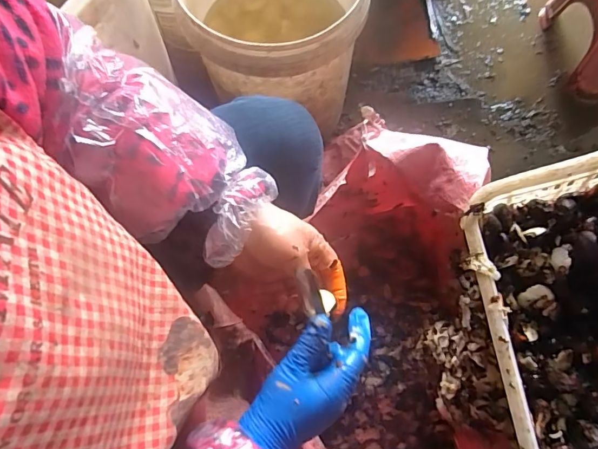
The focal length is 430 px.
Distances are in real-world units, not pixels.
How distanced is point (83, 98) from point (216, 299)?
0.237 m

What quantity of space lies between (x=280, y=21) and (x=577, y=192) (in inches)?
23.41

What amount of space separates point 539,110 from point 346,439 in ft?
2.761

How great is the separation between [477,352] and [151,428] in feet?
1.356

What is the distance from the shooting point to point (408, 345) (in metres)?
0.659

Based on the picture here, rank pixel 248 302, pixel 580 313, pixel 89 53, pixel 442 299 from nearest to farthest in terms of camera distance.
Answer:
pixel 89 53 → pixel 580 313 → pixel 442 299 → pixel 248 302

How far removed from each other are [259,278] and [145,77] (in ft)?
0.655

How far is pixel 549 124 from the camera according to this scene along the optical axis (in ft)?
3.154

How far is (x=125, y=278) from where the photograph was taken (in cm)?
27.0

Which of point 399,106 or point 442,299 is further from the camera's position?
point 399,106

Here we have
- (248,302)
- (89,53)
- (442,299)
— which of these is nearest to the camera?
(89,53)

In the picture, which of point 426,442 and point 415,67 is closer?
point 426,442

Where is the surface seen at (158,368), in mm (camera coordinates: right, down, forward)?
(-91, 95, 289)

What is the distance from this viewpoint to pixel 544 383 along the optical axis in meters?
0.459

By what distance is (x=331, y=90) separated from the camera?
763 mm

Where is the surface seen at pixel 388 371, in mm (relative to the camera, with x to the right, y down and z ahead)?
(147, 237, 682)

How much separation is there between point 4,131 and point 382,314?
610 millimetres

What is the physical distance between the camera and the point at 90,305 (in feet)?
0.747

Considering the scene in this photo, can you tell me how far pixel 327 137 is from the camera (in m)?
0.960

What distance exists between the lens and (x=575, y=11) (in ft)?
3.342

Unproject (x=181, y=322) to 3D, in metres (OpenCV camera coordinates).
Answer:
(-0.082, 0.069, 0.309)

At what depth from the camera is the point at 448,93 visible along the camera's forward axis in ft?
3.286

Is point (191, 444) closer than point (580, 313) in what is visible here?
Yes
